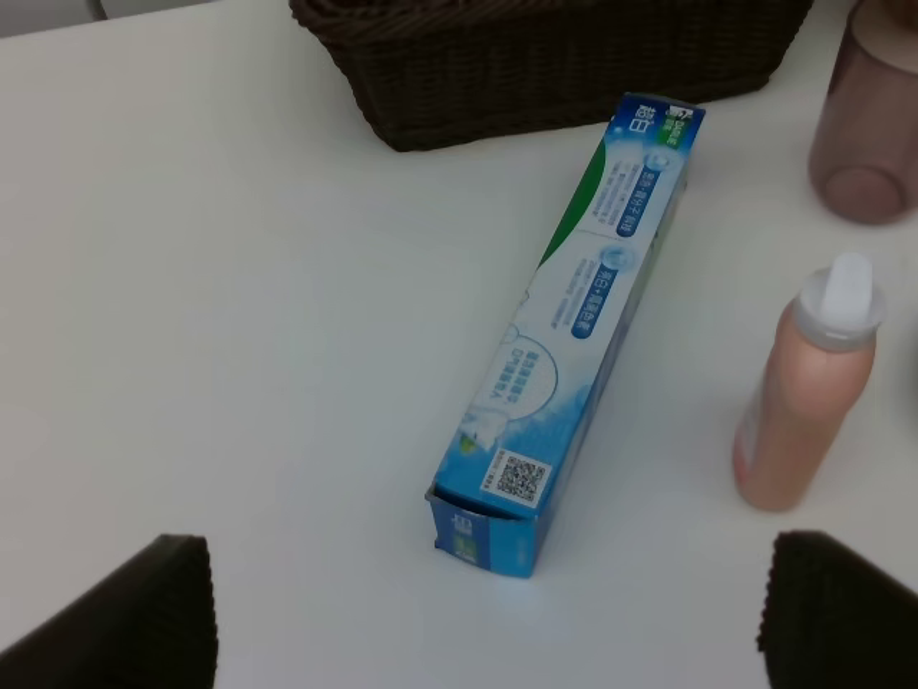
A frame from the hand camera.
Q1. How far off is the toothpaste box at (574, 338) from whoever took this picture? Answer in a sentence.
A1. The distance between the lens and the toothpaste box at (574, 338) is 34.8 centimeters.

